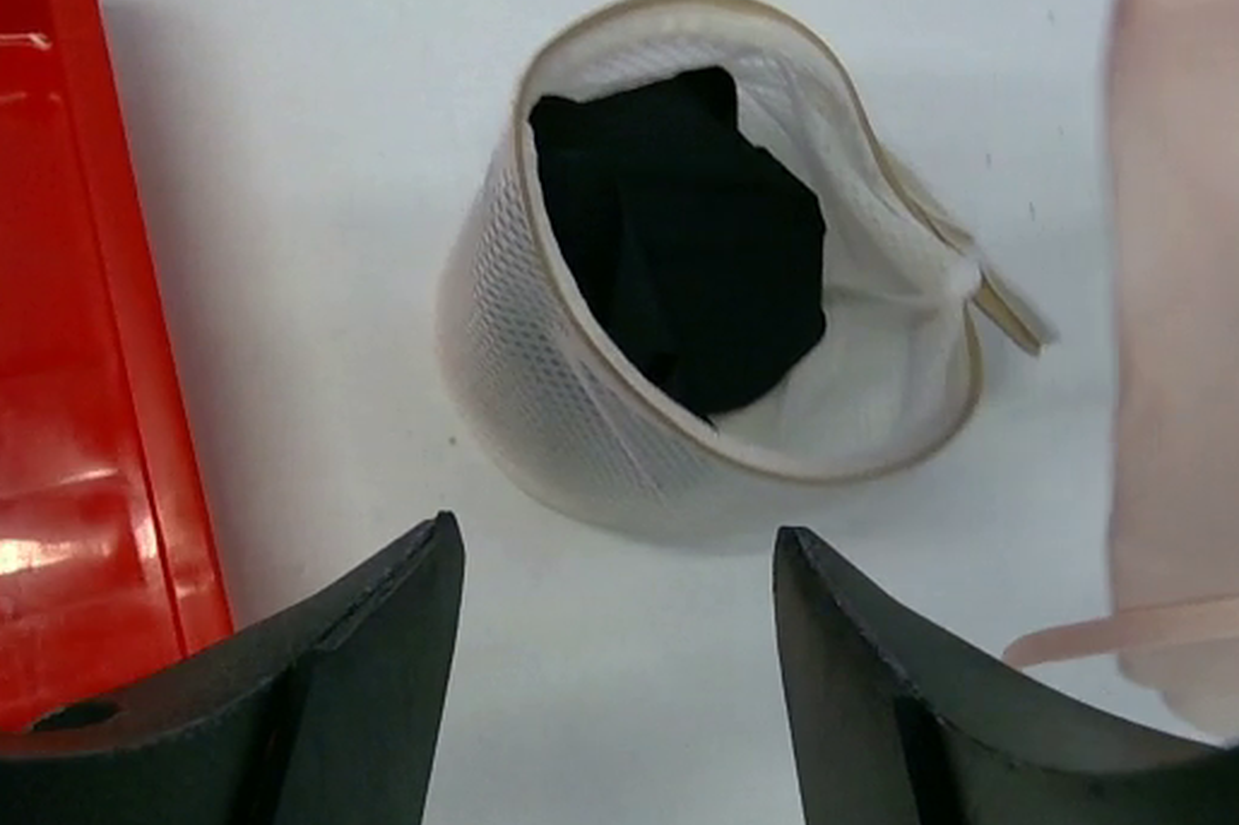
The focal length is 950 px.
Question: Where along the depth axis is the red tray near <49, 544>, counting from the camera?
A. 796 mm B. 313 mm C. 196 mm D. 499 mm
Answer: B. 313 mm

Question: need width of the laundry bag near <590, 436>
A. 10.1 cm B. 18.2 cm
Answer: B. 18.2 cm

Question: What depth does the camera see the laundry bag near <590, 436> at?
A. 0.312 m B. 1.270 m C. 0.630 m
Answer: A. 0.312 m

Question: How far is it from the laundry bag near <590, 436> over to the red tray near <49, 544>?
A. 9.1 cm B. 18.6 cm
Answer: B. 18.6 cm

